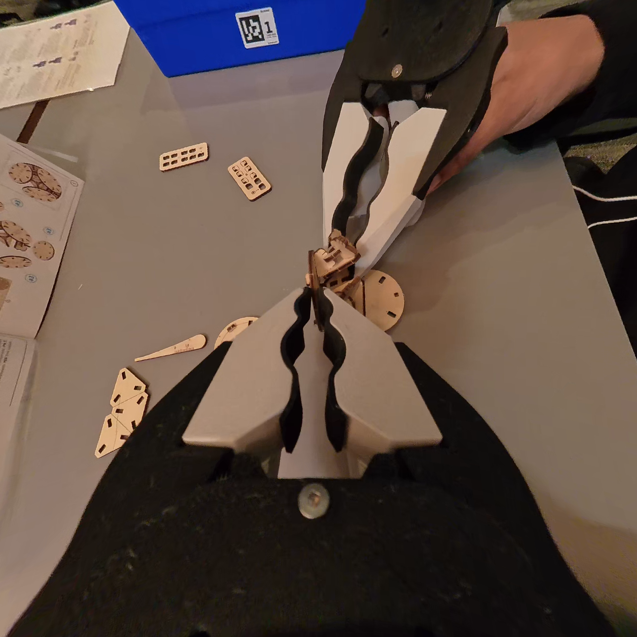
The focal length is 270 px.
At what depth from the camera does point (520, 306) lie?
0.192 m

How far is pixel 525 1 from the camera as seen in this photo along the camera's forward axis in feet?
4.053

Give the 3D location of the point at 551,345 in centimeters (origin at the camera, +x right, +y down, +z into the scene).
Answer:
(15.8, 1.8, 18.1)

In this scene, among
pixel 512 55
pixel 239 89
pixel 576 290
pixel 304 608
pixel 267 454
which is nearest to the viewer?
pixel 304 608

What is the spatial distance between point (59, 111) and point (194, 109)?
0.197m

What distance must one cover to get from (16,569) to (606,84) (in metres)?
0.490

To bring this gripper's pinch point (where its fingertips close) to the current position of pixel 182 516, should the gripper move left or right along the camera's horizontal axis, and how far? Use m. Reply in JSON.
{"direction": "left", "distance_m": 0.024}

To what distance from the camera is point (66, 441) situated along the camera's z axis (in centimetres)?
20.3

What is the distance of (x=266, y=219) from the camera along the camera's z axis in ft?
0.815

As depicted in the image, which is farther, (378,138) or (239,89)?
(239,89)

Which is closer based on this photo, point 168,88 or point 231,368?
point 231,368

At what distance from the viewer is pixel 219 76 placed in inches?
12.95

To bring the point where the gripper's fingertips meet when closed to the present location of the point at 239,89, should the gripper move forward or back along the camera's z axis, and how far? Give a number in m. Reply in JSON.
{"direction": "forward", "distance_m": 0.163}

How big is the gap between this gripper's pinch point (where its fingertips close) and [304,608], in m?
0.127

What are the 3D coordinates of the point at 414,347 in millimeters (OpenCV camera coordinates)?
(69, 21, 193)

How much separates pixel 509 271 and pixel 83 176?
1.438ft

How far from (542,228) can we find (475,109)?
134mm

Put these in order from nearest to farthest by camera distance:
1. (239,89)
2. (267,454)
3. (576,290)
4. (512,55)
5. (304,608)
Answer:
(304,608), (267,454), (512,55), (576,290), (239,89)

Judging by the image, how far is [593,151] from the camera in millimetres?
382

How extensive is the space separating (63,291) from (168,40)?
0.302 metres

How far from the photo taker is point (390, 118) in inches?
6.78

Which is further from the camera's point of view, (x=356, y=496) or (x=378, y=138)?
(x=378, y=138)

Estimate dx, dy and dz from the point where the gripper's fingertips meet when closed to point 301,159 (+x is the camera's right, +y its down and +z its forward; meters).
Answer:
(-0.017, -0.145, 0.115)

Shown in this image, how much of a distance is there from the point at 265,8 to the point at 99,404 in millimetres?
412

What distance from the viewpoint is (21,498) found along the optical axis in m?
0.193

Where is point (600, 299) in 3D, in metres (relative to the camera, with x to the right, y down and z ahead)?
(0.197, -0.013, 0.186)

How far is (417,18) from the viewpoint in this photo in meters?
0.133
